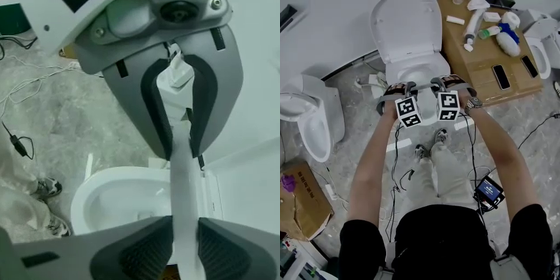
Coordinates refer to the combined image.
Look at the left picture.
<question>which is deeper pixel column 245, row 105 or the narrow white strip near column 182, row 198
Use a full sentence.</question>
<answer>Comparing the narrow white strip near column 182, row 198 and pixel column 245, row 105, the more distant object is pixel column 245, row 105.</answer>
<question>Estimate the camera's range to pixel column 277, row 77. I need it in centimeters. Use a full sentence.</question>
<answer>In camera coordinates, pixel column 277, row 77 has a depth of 45.0 cm.</answer>
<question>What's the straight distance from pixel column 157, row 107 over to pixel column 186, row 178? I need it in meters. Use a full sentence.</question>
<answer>The distance from pixel column 157, row 107 to pixel column 186, row 178 is 0.072 m.</answer>
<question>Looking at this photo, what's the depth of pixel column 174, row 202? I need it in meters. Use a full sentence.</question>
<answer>Pixel column 174, row 202 lies at roughly 0.113 m from the camera.</answer>
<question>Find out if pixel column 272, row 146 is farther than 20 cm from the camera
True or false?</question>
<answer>true</answer>
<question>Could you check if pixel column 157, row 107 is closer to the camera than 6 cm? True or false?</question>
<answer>false</answer>
